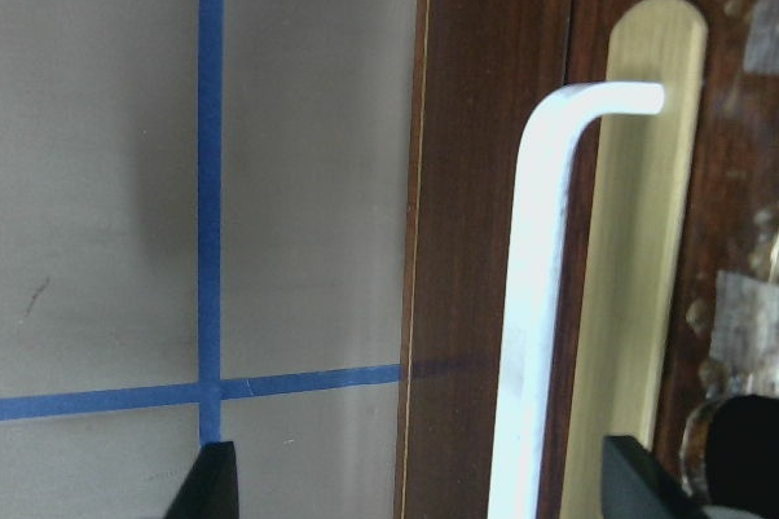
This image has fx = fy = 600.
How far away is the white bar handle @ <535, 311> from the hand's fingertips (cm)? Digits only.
5.0
